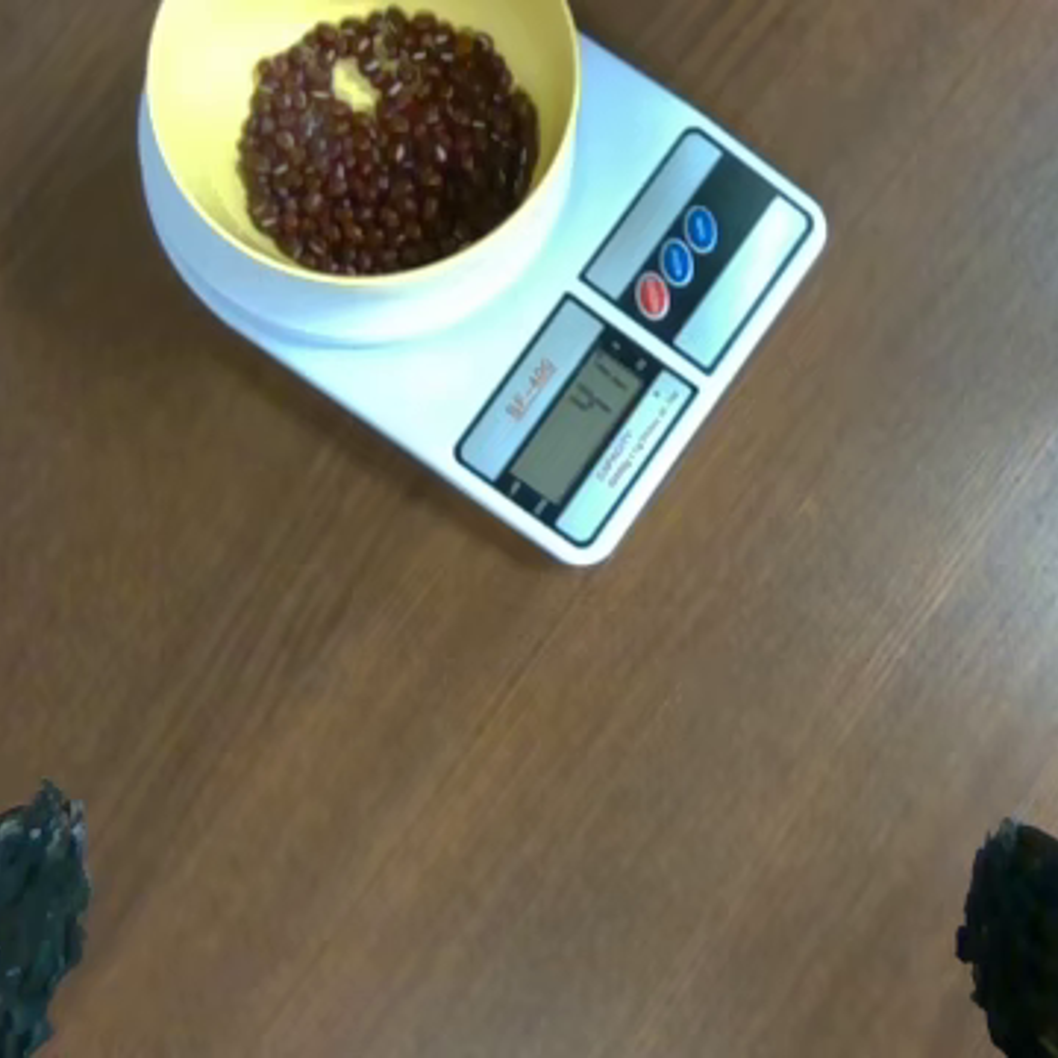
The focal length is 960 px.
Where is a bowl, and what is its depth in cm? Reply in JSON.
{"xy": [204, 42], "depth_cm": 27.7}
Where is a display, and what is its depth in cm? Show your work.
Pixel: (577, 427)
Edges: (532, 489), (621, 364)
Apparent size = sqrt((621 - 532)**2 + (489 - 364)**2) = 153 px
Real size ~ 5.1 cm
Distance = focal length * real size / apparent size = 960 * 5.1 / 153 = 32.0 cm
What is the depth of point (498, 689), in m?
0.33
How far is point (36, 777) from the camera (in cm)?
32.5
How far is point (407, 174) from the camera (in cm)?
29.5
